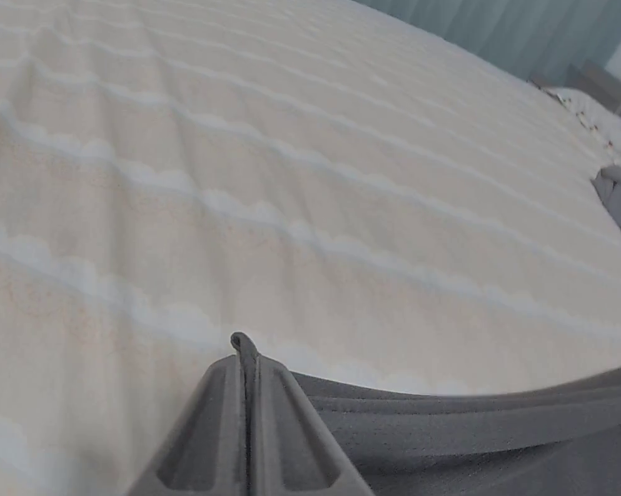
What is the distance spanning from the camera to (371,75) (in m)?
0.413

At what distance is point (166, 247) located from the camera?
151mm

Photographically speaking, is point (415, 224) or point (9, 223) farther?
point (415, 224)

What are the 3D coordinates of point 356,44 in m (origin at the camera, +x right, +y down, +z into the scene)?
(0.094, -0.351, 0.505)

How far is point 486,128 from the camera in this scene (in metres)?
0.456

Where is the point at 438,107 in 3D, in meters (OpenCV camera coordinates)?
(0.188, -0.192, 0.428)

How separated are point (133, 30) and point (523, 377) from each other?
47.5 centimetres

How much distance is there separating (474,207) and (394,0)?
1.340 metres

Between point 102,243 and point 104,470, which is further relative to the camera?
point 102,243

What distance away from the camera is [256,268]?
0.544 feet

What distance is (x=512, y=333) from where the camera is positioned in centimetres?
20.9

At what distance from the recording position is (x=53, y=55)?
20.4 centimetres

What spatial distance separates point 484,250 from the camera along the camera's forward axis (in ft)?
0.825

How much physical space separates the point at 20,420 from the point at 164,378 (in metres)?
0.058

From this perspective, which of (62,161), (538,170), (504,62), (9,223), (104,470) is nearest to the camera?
(104,470)

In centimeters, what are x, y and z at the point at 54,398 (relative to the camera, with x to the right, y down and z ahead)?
(-9.1, 6.1, 9.4)

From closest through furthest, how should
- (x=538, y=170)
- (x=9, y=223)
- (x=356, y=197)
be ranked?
1. (x=9, y=223)
2. (x=356, y=197)
3. (x=538, y=170)

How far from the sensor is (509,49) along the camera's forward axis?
1272 mm

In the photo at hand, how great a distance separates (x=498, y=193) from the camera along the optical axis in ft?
1.068

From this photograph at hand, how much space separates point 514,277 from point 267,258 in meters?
0.202

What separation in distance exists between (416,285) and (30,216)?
22.2cm

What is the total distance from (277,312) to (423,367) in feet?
0.271

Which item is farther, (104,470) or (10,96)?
(10,96)
